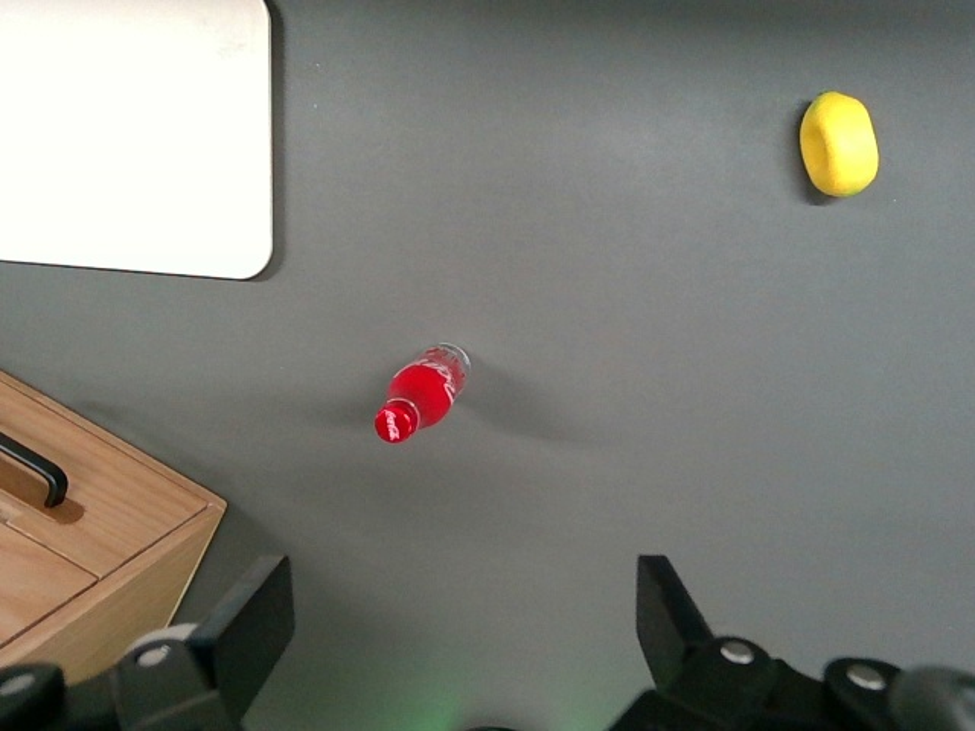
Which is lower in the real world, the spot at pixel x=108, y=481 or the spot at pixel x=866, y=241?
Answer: the spot at pixel x=866, y=241
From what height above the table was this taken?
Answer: 56.7 centimeters
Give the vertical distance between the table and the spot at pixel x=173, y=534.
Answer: 8.9 centimeters
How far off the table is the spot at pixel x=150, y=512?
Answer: 7.8 centimeters
